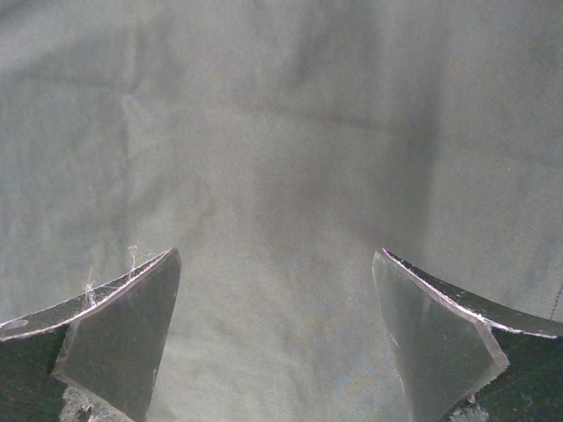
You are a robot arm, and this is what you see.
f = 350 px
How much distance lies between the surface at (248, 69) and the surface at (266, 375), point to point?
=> Just about 192 millimetres.
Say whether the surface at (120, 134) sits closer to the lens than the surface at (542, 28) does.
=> no
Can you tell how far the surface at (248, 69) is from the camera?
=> Around 186 millimetres.
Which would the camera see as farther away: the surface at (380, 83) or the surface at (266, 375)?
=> The surface at (266, 375) is further.
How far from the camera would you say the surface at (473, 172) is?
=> Estimated at 175 millimetres.
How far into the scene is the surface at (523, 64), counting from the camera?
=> I'd estimate 160 millimetres.
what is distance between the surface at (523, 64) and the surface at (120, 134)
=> Estimated: 220 millimetres.
